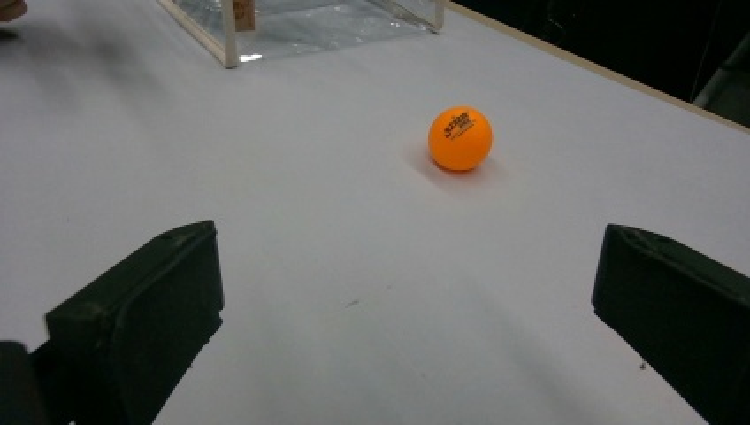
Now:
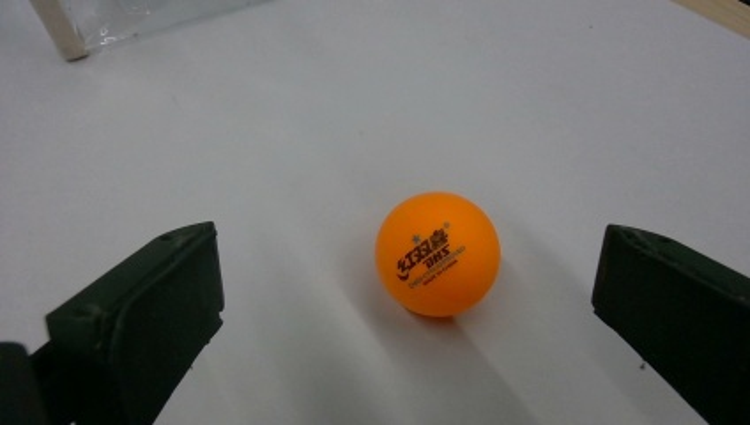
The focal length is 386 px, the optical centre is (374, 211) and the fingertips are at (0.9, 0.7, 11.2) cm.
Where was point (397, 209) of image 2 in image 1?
[438, 116]
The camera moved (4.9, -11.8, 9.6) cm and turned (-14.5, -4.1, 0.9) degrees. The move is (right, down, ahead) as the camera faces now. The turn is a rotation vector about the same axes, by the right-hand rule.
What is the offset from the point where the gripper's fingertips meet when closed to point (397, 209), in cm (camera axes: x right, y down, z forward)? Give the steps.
Same point in image 1: (438, 116)
Lens distortion: small
Without the rotation = (438, 116) rotated by (14.5, 4.1, -0.9) degrees = (473, -1)
Disparity in y = -1 - 209 = -210 px
Pixels from centre = -1 - 211 = -212 px
Depth = (focal length * move down - pixels from centre * move ahead) / disparity = (386 * (-11.8) - (-212) * 9.6) / (-210) = (-4554.8 - (-2035.2)) / (-210) = -2519.6 / (-210) = 12.0 cm
Right of the camera = (x - centre x) * depth / focal length = (397 - 374) * 12.0 / 386 = 0.7 cm
Down from the camera = (y - centre y) * depth / focal length = (209 - 211) * 12.0 / 386 = -0.1 cm
From the fingertips = (right, down, depth) - fingertips = (0.7, -0.1, 12.0) - (0.9, 0.7, 11.2) = (-0.2, -0.8, 0.8) cm
Is that point where the fingertips would close? maybe
